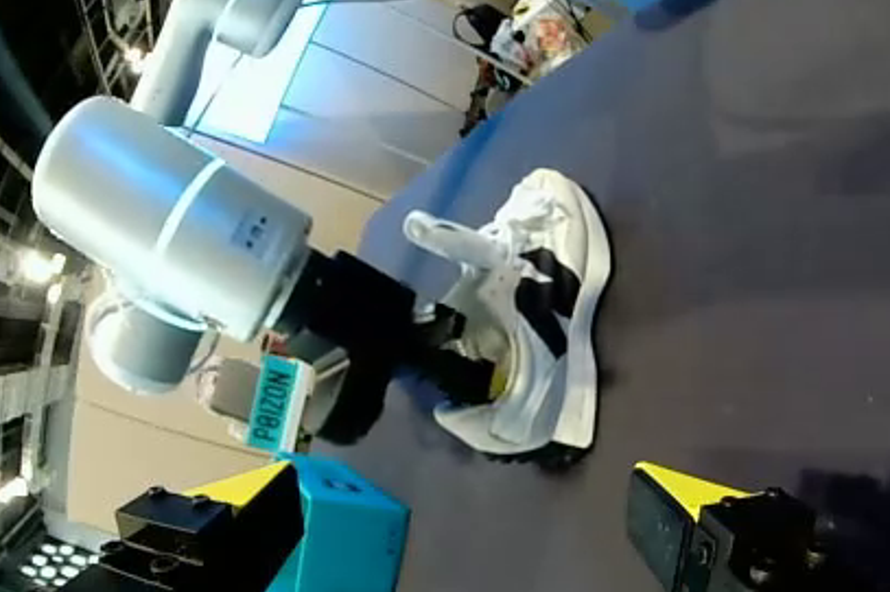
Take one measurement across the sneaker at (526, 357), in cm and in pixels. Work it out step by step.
Physical size ≈ 23.8 cm
Edge pixels: (502, 207), (544, 464)
Apparent size = √((544 − 502)² + (464 − 207)²) = 260 px
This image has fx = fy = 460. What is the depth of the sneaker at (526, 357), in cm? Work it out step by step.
Depth = focal length × physical size / apparent size = 460 × 23.8 / 260 = 42.1 cm
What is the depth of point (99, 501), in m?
1.84
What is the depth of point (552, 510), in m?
0.37
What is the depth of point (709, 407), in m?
0.28
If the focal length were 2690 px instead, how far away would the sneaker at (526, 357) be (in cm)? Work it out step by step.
Depth = focal length × physical size / apparent size = 2690 × 23.8 / 260 = 246.2 cm
